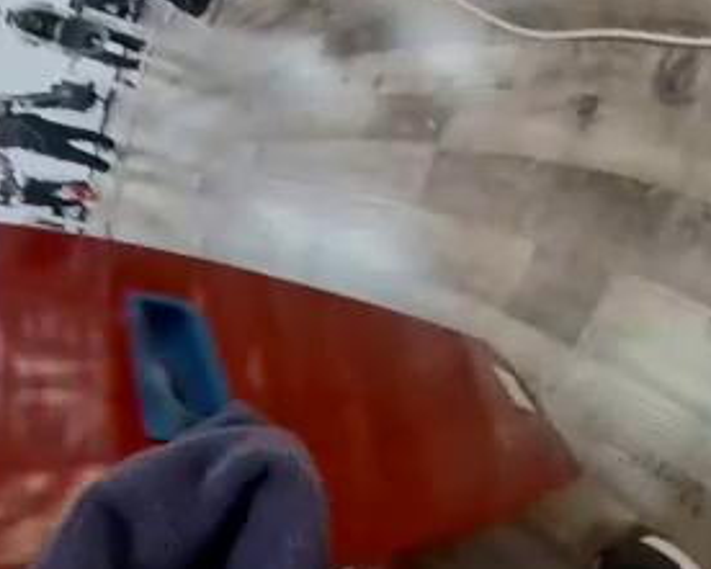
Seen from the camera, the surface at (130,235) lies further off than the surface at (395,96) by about 1589mm.
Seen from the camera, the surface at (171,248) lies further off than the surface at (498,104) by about 965mm.
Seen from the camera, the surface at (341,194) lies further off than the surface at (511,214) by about 260mm.
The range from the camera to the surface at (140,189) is 2312mm.
